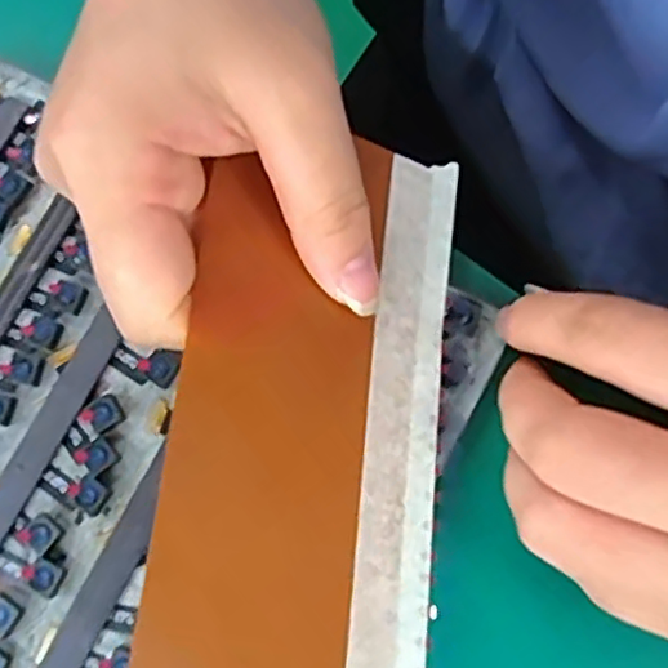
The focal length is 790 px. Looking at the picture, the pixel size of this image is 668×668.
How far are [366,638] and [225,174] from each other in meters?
0.107

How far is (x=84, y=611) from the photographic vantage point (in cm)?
20.8

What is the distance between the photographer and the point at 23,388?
0.222 metres

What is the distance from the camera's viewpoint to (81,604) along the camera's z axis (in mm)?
209

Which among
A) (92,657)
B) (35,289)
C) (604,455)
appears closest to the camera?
(604,455)

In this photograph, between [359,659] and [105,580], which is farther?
[105,580]

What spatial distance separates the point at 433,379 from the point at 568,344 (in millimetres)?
37

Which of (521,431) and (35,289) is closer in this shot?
(521,431)

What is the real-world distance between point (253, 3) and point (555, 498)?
12.5 cm

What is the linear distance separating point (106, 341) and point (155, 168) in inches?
2.98

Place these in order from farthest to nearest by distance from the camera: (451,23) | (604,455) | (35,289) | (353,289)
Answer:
(451,23) → (35,289) → (353,289) → (604,455)

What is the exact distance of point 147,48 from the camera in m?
0.159

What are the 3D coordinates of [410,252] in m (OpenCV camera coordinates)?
(0.020, -0.022, 0.205)

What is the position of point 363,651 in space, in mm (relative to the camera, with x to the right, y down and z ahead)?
(6, 68, 170)

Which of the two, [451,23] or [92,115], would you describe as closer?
[92,115]

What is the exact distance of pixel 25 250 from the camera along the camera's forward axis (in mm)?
230

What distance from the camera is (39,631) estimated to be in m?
0.208

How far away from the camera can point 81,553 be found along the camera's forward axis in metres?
0.212

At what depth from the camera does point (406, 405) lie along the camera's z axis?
193mm

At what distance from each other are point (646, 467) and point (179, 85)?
0.397 feet

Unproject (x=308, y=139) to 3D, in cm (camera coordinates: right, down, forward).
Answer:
(-0.5, -4.2, 16.9)

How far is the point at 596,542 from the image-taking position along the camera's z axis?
164mm
